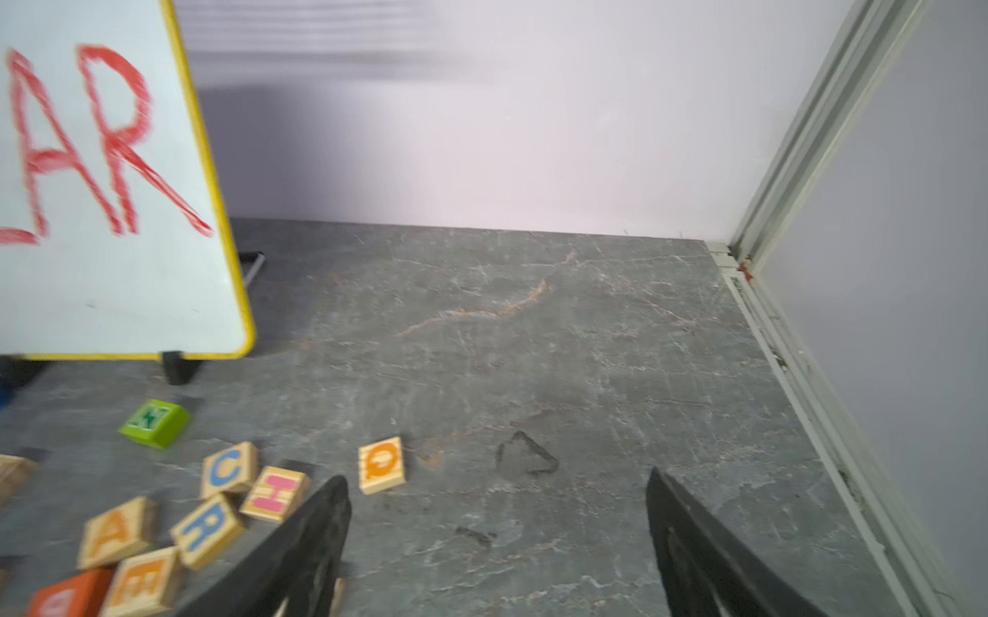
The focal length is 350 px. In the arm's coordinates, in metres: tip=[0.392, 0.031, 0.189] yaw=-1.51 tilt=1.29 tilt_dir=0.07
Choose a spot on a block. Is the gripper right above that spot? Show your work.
Block: pixel (116, 531)
Going straight down, the gripper lands at: (504, 613)
Offset right in the image ≈ -0.261 m
Offset up in the image ≈ 0.036 m
Image right, in the arm's axes = (cos(yaw), sin(yaw)) = (cos(-1.51), sin(-1.51)) = (0.061, -0.998)
Image up, in the arm's axes = (-sin(yaw), cos(yaw)) = (0.998, 0.061)
Move = offset right * image right + offset up * image up = -0.261 * (0.061, -0.998) + 0.036 * (0.998, 0.061) = (0.020, 0.263) m
Target = tip + move = (0.392, 0.031) + (0.020, 0.263) = (0.412, 0.294) m
Distance to move = sqrt(0.020^2 + 0.263^2) = 0.264 m
Lined up (within 0.02 m)? 0.264 >= 0.02, so no
